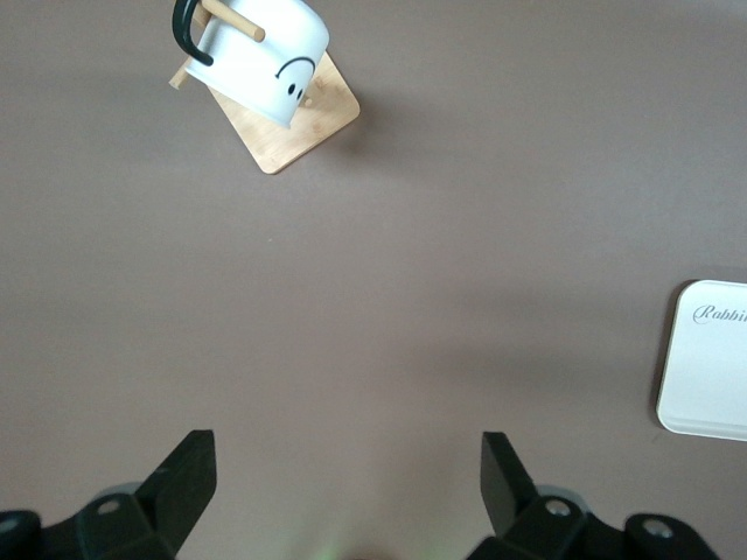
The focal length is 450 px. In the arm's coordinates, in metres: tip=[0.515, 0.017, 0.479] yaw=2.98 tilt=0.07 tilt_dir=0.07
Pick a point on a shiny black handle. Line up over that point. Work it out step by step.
Shiny black handle: pixel (190, 47)
Going straight down, the gripper lands at: (393, 293)
Offset right in the picture ≈ -0.122 m
Offset up in the picture ≈ 0.209 m
Picture right, in the arm's axes = (cos(yaw), sin(yaw)) = (cos(2.98), sin(2.98)) = (-0.987, 0.161)
Picture up, in the arm's axes = (-sin(yaw), cos(yaw)) = (-0.161, -0.987)
Move = offset right * picture right + offset up * picture up = -0.122 * (-0.987, 0.161) + 0.209 * (-0.161, -0.987) = (0.087, -0.226) m
Target = tip + move = (0.515, 0.017) + (0.087, -0.226) = (0.602, -0.209) m
Distance to move = sqrt(0.087^2 + (-0.226)^2) = 0.242 m
Lined up already (within 0.02 m)? 0.242 >= 0.02, so no
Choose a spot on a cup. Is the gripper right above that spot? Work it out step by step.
Cup: pixel (265, 75)
Going straight down, the gripper lands at: (393, 293)
Offset right in the picture ≈ -0.080 m
Offset up in the picture ≈ 0.199 m
Picture right, in the arm's axes = (cos(yaw), sin(yaw)) = (cos(2.98), sin(2.98)) = (-0.987, 0.161)
Picture up, in the arm's axes = (-sin(yaw), cos(yaw)) = (-0.161, -0.987)
Move = offset right * picture right + offset up * picture up = -0.080 * (-0.987, 0.161) + 0.199 * (-0.161, -0.987) = (0.047, -0.209) m
Target = tip + move = (0.515, 0.017) + (0.047, -0.209) = (0.562, -0.192) m
Distance to move = sqrt(0.047^2 + (-0.209)^2) = 0.214 m
Lined up (within 0.02 m)? 0.214 >= 0.02, so no
